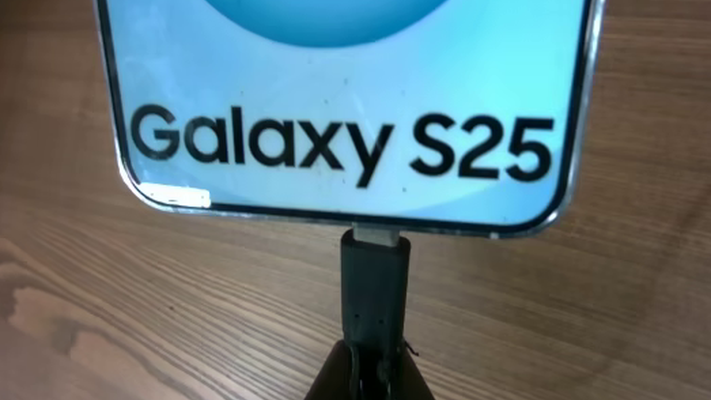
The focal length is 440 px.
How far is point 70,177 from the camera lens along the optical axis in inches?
21.54

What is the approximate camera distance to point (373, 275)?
7.9 centimetres

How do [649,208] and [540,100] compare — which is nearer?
[540,100]

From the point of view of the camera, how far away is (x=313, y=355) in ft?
1.258

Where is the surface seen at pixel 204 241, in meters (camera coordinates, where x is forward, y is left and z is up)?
(0.447, 0.150, -0.042)

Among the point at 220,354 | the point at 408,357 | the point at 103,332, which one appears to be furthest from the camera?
the point at 103,332

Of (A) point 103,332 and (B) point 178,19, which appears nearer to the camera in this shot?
(B) point 178,19

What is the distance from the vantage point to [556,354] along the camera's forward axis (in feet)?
0.994

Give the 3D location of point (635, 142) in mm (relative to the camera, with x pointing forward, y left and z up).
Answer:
(295, -193, 40)

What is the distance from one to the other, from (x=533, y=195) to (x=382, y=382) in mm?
45

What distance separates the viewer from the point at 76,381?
0.507m

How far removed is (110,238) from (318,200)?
1.696ft

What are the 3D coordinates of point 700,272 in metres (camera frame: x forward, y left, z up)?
(0.272, -0.221, -0.047)

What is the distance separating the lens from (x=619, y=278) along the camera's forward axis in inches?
11.47

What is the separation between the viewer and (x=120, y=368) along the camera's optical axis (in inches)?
18.89

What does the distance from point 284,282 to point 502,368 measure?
19.7 centimetres

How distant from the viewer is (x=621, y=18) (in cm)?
30.7

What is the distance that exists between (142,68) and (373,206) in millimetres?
40

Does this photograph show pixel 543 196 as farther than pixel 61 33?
No

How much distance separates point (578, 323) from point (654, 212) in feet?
0.296

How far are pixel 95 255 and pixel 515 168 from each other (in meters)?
0.559

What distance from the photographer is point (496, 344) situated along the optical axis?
32.0 cm

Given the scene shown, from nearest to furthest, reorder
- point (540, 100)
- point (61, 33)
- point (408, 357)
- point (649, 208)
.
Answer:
1. point (540, 100)
2. point (408, 357)
3. point (649, 208)
4. point (61, 33)
